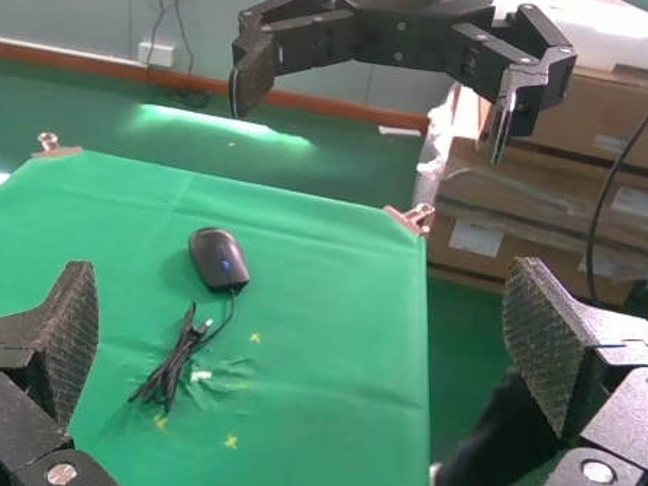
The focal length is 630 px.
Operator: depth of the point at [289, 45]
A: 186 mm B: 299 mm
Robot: B: 299 mm
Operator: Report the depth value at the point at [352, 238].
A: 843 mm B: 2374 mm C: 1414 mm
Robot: A: 843 mm
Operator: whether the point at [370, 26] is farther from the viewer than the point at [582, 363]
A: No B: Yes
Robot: B: Yes
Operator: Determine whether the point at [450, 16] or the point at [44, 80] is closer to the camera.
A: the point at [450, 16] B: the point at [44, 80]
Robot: A: the point at [450, 16]
